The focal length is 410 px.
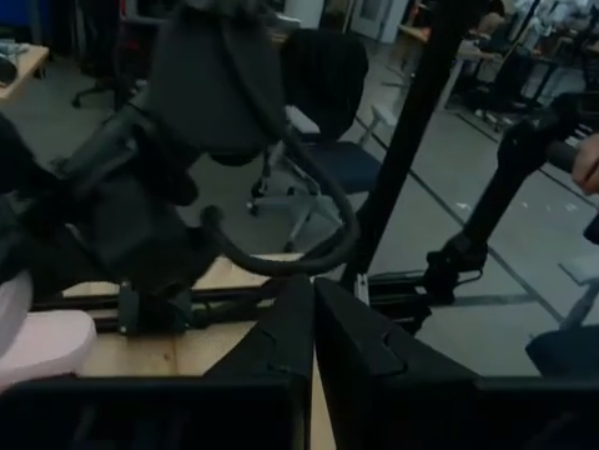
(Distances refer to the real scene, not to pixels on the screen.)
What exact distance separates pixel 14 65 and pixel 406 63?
4.80 m

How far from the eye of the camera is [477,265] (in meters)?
0.87

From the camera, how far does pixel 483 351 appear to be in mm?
2136

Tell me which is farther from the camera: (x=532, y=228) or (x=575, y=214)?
(x=575, y=214)

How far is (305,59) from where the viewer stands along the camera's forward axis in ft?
7.14

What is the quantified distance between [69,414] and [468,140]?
18.889 feet

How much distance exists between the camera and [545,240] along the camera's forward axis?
11.109ft

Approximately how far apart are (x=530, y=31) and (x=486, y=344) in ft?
14.77

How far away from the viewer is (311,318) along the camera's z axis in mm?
82

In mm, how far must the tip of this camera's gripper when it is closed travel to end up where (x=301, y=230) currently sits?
2543

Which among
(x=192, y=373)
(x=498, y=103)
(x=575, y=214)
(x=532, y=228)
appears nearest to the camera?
(x=192, y=373)

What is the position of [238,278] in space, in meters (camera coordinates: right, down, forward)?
(-0.129, 0.112, 0.846)

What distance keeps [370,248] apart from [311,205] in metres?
1.91

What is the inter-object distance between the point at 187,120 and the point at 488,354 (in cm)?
232.4

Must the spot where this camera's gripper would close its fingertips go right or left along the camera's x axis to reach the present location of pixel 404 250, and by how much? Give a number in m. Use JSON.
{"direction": "right", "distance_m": 0.708}

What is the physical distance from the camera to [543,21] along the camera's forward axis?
194.71 inches

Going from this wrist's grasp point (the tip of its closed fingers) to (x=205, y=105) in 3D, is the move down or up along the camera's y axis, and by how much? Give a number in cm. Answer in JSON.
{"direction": "up", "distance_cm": 7.4}

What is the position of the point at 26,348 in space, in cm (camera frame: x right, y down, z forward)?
(-30.3, 13.7, 42.6)

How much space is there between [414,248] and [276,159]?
1149 mm

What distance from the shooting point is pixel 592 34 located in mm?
4661

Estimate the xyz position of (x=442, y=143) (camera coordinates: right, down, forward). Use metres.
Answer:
(1.700, -0.977, 4.949)

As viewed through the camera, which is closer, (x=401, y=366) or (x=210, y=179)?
(x=401, y=366)

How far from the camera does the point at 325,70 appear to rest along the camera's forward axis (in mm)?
2217

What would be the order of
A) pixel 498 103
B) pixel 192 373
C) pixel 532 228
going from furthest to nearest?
1. pixel 498 103
2. pixel 532 228
3. pixel 192 373

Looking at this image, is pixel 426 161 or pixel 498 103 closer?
pixel 426 161

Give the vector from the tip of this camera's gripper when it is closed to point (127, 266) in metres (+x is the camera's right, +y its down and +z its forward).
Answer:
(-0.096, 0.002, 0.103)

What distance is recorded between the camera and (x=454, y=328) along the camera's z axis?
224.7 cm
